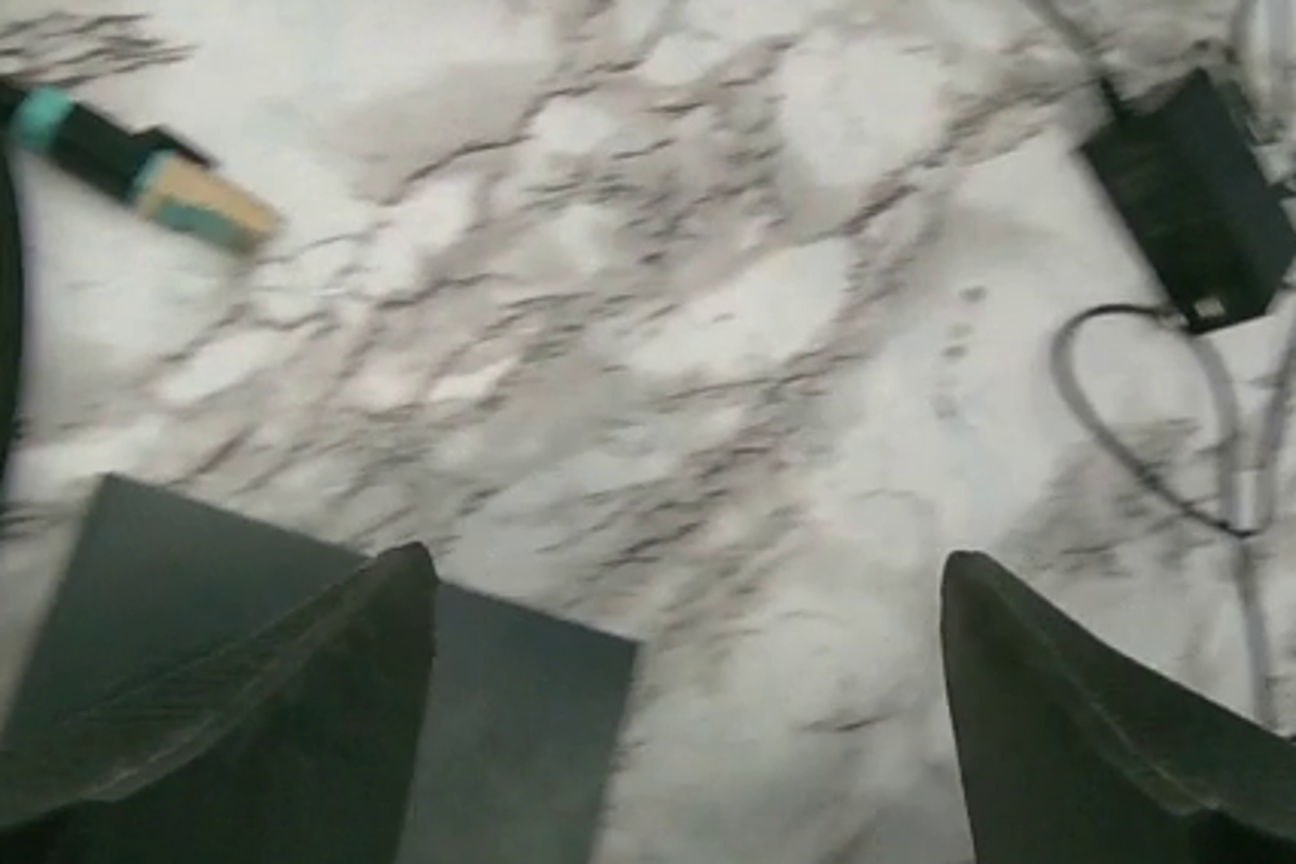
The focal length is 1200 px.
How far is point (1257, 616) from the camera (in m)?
0.386
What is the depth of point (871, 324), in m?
0.312
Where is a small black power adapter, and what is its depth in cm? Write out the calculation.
Position in the image: (1172, 156)
Edge pixels: (1150, 99), (1257, 314)
Apparent span = √((1257 - 1150)² + (314 - 99)²) = 240 px
Physical span ≈ 7.5 cm
Depth = focal length × physical span / apparent span = 1200 × 7.5 / 240 = 37.5 cm
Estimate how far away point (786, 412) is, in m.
0.291
